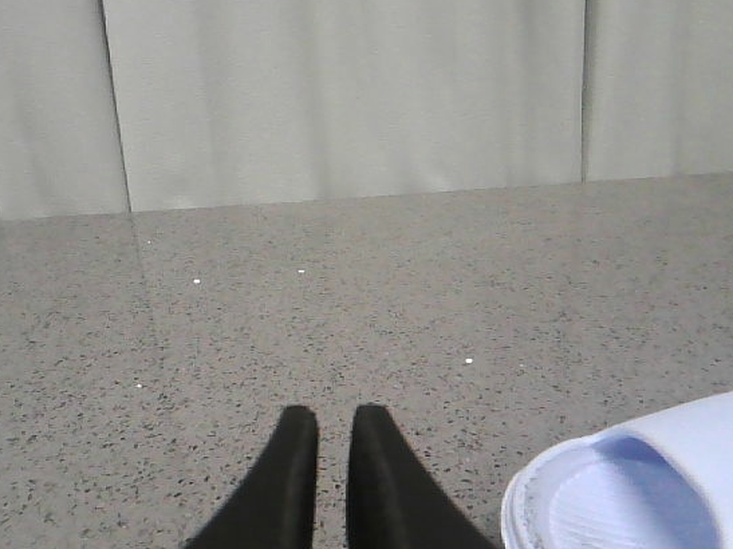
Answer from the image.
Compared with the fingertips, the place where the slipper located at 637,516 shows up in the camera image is lower.
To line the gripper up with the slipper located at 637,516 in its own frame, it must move 7.3 centimeters down.
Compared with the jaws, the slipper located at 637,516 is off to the right.
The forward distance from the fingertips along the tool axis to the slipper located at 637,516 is 6.8 centimeters.
